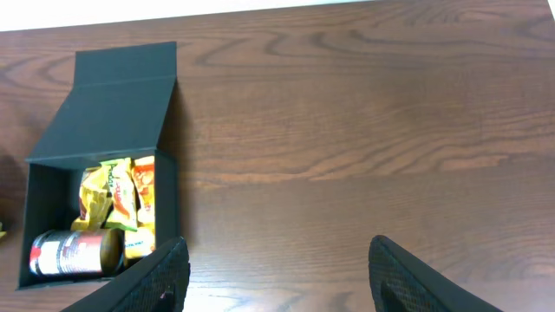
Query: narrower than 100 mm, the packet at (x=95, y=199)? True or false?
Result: true
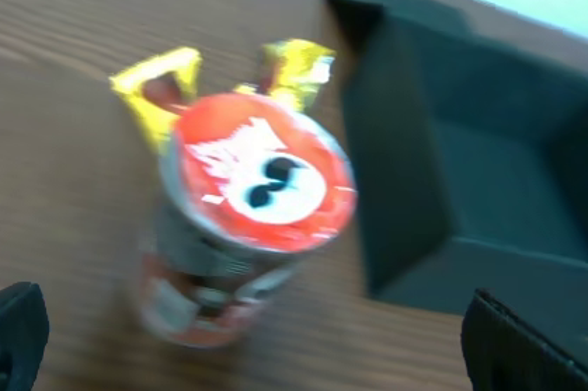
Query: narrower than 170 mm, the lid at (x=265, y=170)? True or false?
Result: true
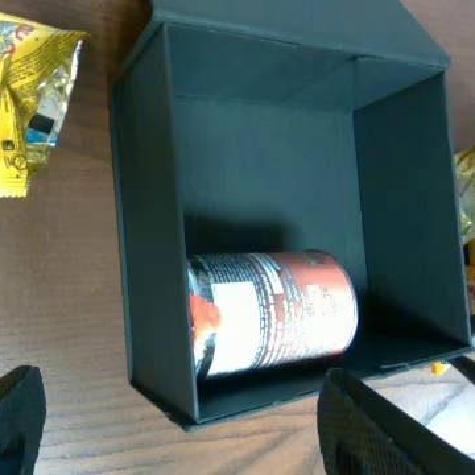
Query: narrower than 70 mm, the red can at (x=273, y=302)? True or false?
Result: true
